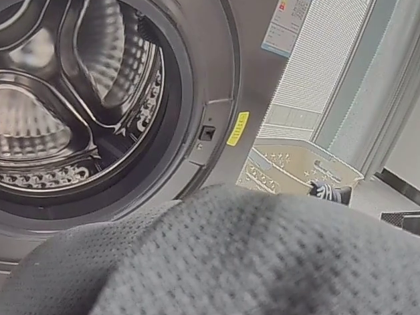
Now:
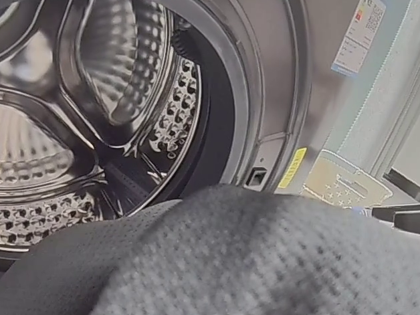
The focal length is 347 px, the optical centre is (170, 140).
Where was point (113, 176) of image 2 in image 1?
[104, 149]
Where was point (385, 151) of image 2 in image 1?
[377, 147]
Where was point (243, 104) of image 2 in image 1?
[187, 74]
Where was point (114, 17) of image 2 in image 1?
[108, 18]
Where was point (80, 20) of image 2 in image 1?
[76, 19]
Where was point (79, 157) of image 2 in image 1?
[76, 133]
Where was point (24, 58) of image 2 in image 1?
[31, 49]
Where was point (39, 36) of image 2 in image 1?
[43, 31]
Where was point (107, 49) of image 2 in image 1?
[102, 45]
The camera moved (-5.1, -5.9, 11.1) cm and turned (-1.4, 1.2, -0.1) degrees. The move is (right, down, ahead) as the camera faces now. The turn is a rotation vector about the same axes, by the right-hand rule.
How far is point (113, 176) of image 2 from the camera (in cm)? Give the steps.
Same point in image 1: (104, 149)
Lens distortion: small
Without the rotation = (104, 149) rotated by (1.4, -1.2, 0.1) degrees = (96, 140)
Shift in y = 140 - 176 = -36 px
Pixels from centre = 140 - 140 = 0 px
Depth = (focal length × move down - pixels from centre × move ahead) / shift = (347 × (-5.9) - 0 × 11.1) / (-36) = (-2047.3 - 0) / (-36) = -2047.3 / (-36) = 56.9 cm
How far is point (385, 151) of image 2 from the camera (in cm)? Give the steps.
Same point in image 1: (377, 147)
Lens distortion: too large to triangulate
Depth ≈ 185.5 cm
